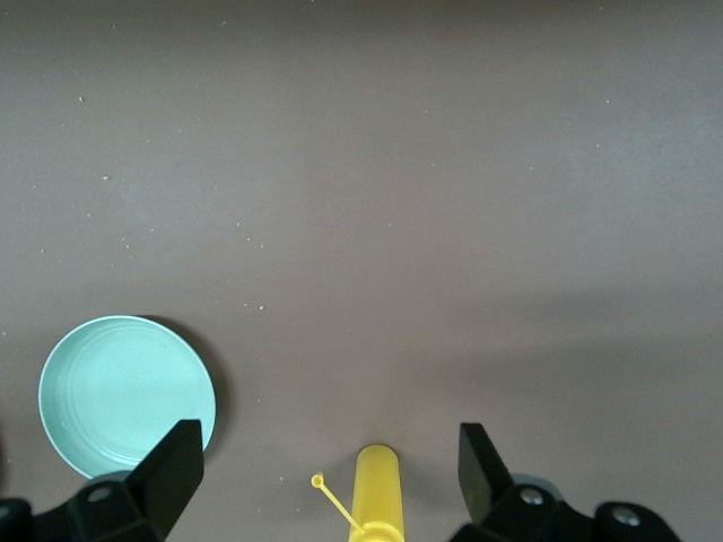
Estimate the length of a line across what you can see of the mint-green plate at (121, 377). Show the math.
Physical size ≈ 19.7 cm
Opposite edges: (40, 415), (205, 367)
Size in the image = √((205 - 40)² + (415 - 367)²) = 172 px
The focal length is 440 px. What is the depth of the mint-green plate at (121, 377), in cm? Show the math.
Distance from the camera = focal length × physical size / size in the image = 440 × 19.7 / 172 = 50.4 cm
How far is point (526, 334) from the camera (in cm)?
47.6
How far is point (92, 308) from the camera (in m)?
0.497
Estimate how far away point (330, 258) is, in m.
0.478
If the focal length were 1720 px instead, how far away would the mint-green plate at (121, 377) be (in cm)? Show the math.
Distance from the camera = focal length × physical size / size in the image = 1720 × 19.7 / 172 = 197.0 cm
